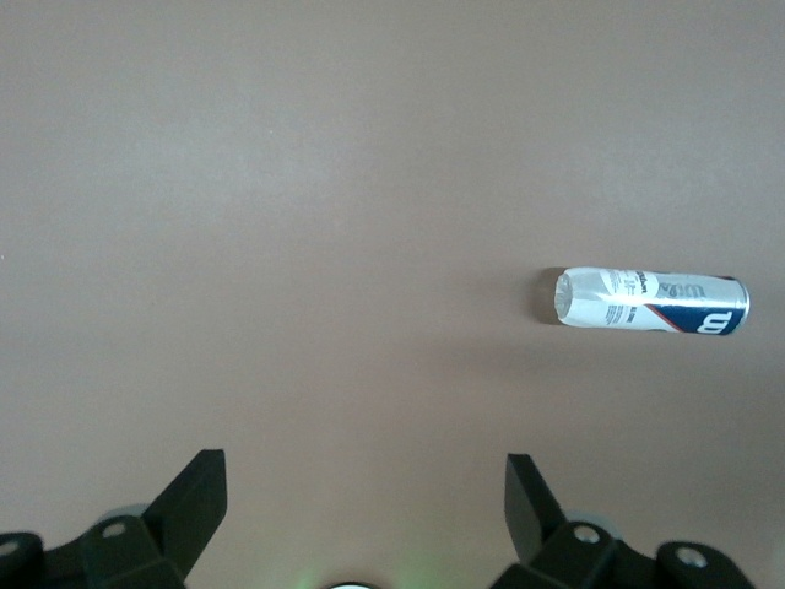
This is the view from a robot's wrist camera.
Question: How much jaw opening does the Wilson ball can require? Use cm. Leave out the unit.
Answer: 7.1

Question: What is the longest dimension of the Wilson ball can? Use cm. Leave out the unit.
Answer: 22.4

